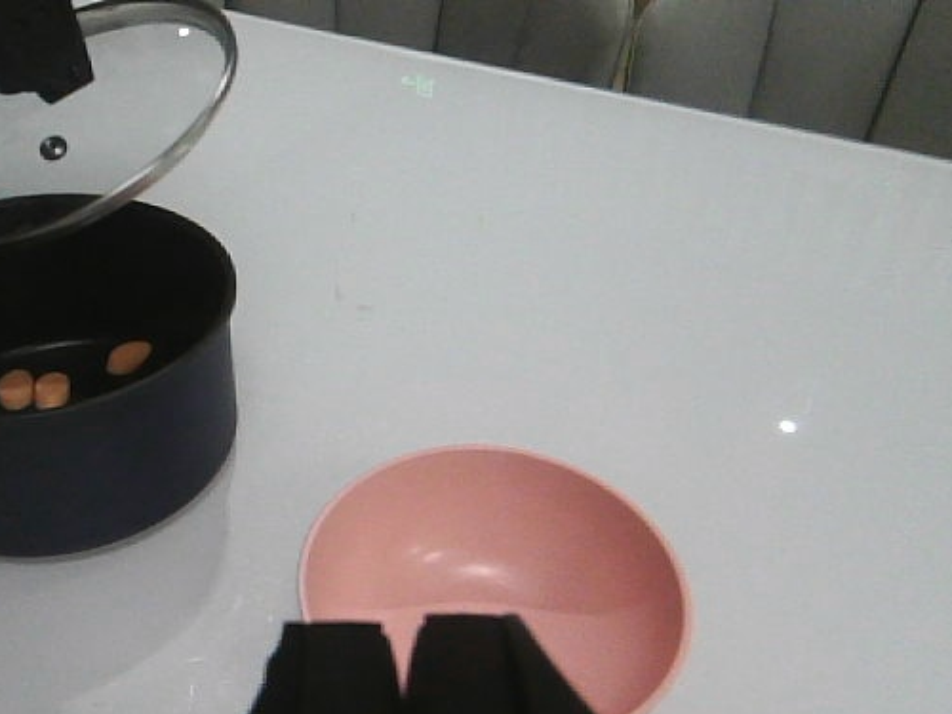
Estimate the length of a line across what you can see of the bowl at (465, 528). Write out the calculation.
Actual span ≈ 13.4 cm
Opposite edges: (312, 530), (690, 619)
Span in pixels = √((690 - 312)² + (619 - 530)²) = 388 px
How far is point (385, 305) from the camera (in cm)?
55.6
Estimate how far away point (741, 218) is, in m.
0.65
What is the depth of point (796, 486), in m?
0.45
